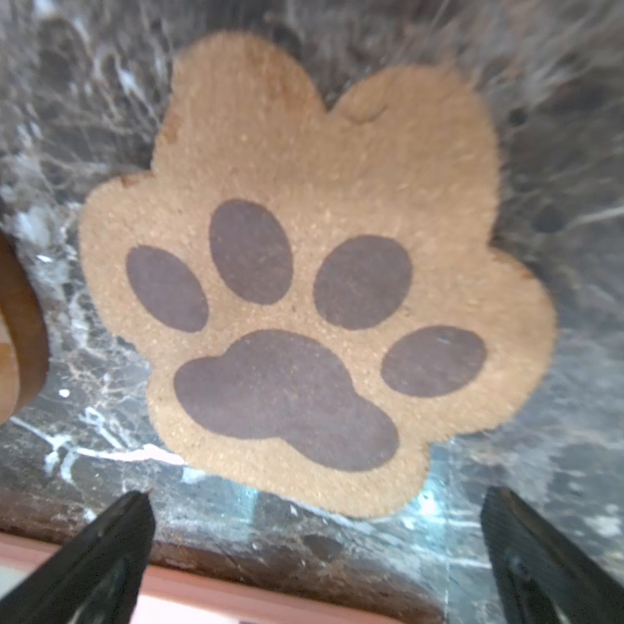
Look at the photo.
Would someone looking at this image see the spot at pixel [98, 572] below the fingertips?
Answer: Yes
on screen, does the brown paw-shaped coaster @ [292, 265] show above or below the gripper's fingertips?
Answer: Above
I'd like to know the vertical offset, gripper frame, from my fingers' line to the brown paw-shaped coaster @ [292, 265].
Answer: Up by 5.9cm
